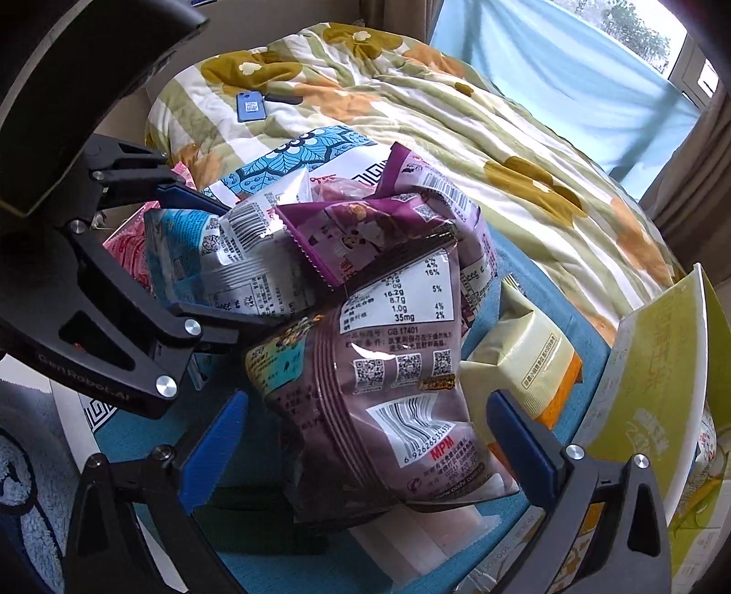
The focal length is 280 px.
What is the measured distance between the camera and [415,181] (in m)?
0.123

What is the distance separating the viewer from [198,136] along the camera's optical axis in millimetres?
526

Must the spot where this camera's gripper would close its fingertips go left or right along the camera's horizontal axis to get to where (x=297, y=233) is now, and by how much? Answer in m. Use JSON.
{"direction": "left", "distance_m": 0.031}

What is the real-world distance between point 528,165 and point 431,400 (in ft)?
2.236

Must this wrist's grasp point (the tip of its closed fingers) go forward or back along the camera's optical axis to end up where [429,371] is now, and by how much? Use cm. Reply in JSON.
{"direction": "back", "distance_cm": 3.7}

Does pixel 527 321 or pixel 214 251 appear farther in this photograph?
pixel 527 321

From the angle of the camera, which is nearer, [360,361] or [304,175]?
[360,361]

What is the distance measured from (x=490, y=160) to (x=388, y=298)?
2.025 feet

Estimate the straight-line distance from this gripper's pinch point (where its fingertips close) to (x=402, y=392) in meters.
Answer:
0.041

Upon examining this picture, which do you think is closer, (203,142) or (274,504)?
(274,504)

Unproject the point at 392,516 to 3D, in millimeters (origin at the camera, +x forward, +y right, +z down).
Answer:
(108, 13, 97)

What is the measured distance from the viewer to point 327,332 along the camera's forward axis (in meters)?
0.094

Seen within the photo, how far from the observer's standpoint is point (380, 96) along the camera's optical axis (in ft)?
2.094

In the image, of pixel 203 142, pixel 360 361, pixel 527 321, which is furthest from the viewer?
pixel 203 142

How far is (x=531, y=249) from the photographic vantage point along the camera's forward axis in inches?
16.49

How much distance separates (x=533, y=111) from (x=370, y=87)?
29.75 inches

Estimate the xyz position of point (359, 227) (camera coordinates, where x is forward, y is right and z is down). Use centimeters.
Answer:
(11.6, -0.3, -3.6)

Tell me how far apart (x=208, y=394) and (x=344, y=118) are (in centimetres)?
68.2

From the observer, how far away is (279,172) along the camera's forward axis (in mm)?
244

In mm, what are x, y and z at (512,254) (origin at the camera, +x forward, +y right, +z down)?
(217, 126, -49)

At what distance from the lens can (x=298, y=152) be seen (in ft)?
0.843

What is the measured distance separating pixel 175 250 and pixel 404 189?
0.116 m

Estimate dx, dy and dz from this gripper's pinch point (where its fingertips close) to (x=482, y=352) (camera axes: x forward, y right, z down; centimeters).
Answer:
(0.0, 5.6, -1.6)

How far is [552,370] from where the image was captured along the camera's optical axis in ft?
0.390

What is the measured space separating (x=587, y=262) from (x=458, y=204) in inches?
18.95

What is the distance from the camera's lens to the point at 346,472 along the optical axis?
3.21 inches

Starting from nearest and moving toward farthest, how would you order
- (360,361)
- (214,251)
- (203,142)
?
1. (360,361)
2. (214,251)
3. (203,142)
